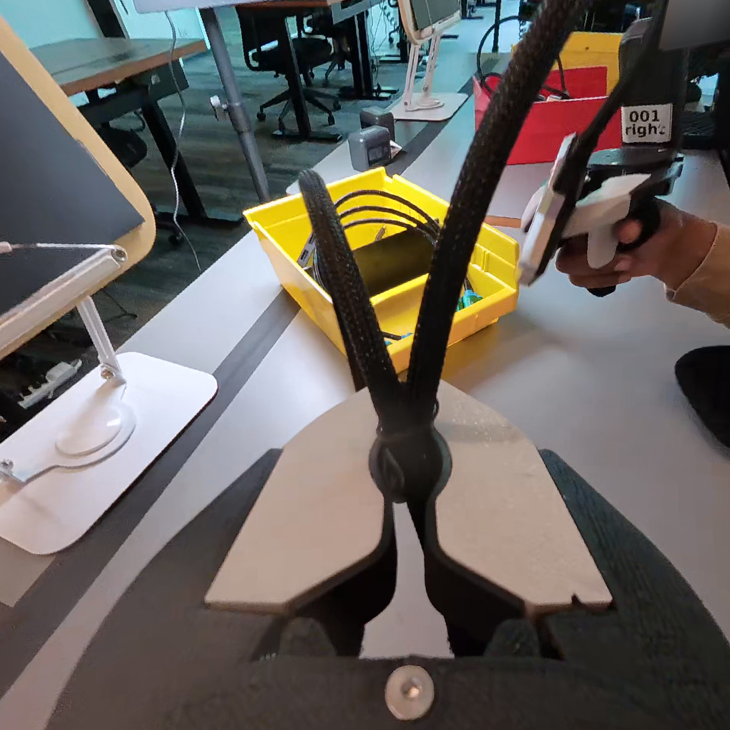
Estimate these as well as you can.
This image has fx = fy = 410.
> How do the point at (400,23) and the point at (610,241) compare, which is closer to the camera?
The point at (610,241)
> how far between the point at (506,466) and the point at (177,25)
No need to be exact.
About 689 centimeters
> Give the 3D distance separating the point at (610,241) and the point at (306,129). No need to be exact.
About 345 centimeters
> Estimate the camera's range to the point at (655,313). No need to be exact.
About 49 centimeters
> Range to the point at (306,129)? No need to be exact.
About 331 centimeters
